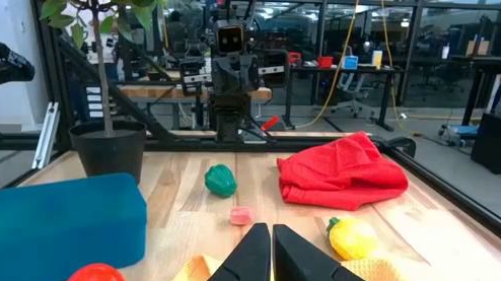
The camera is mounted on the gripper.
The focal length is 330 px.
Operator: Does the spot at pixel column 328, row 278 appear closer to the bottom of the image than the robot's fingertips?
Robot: Yes.
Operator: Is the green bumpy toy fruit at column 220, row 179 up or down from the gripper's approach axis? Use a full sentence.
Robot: To aim directly at the green bumpy toy fruit at column 220, row 179, the end effector must shift, in its own frame, down.
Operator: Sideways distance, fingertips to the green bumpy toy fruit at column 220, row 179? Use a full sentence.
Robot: The TCP must translate sideways to align with the green bumpy toy fruit at column 220, row 179, by 5.1 centimeters to the left.
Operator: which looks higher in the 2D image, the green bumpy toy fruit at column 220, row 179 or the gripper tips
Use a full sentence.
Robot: The green bumpy toy fruit at column 220, row 179 is higher in the 2D image.
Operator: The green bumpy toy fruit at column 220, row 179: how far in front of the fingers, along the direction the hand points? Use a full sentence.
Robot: Only counting the approach direction, the green bumpy toy fruit at column 220, row 179 is forward of the fingertip plane by 39.3 centimeters.
